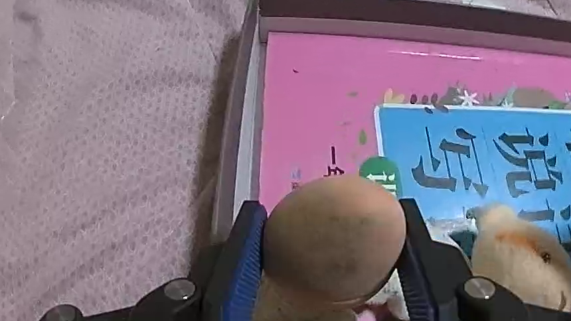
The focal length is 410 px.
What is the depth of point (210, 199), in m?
0.17
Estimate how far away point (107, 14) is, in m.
0.21
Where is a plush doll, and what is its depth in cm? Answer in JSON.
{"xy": [522, 256], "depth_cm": 13.3}
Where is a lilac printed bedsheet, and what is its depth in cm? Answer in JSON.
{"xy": [69, 40], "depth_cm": 19.4}
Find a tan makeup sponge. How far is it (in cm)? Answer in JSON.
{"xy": [335, 240], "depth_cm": 9.4}
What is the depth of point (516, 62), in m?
0.24
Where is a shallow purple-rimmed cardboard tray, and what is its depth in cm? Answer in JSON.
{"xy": [455, 17], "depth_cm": 23.2}
